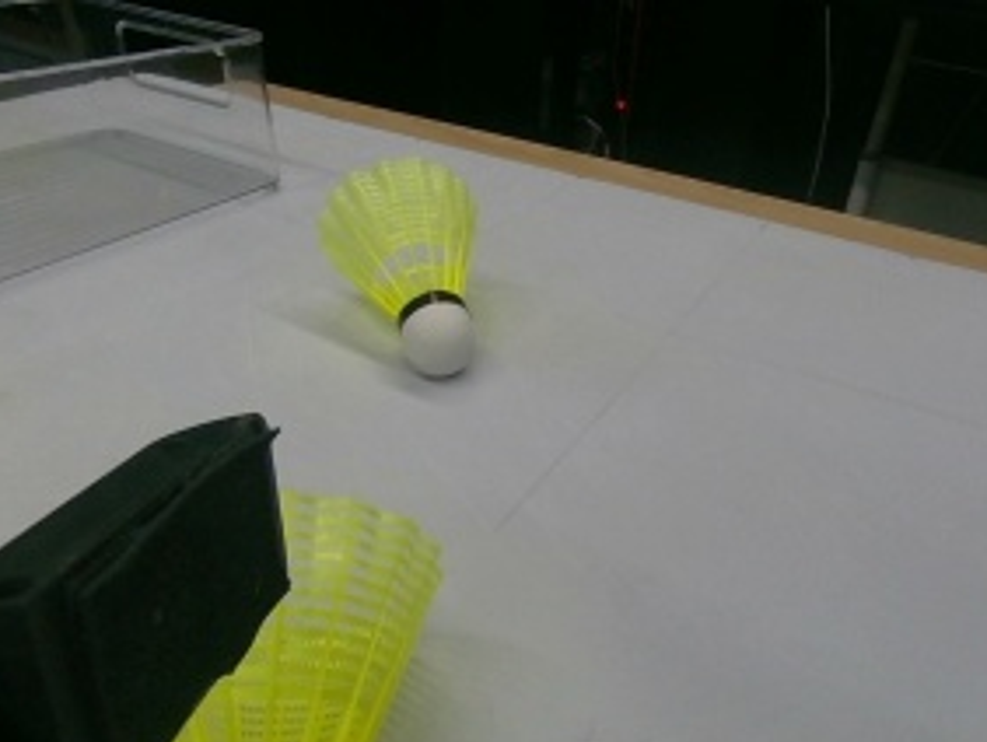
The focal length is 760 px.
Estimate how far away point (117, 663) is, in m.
0.06
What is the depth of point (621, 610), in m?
0.20
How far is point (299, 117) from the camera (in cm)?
52.0
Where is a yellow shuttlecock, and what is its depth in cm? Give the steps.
Pixel: (397, 218)
Edge pixels: (337, 267), (467, 267)
Size in the image = 467 − 337 = 130 px
Real size ≈ 5.2 cm
Distance from the camera = focal length × real size ÷ size in the image = 760 × 5.2 ÷ 130 = 30.4 cm
